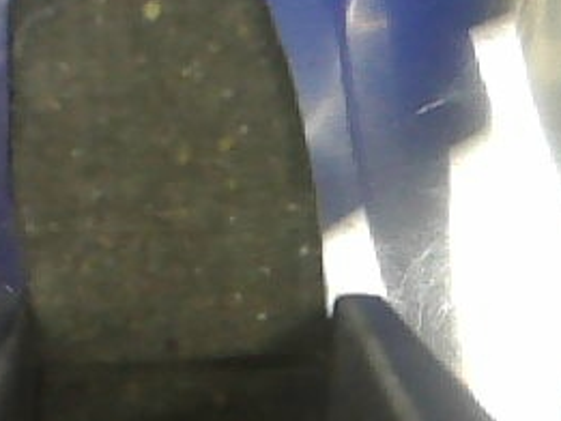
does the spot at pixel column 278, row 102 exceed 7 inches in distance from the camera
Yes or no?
no

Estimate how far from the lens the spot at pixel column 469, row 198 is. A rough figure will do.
approximately 17 inches

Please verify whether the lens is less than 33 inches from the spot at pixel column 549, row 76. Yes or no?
yes

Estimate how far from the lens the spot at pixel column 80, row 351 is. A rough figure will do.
approximately 4 inches

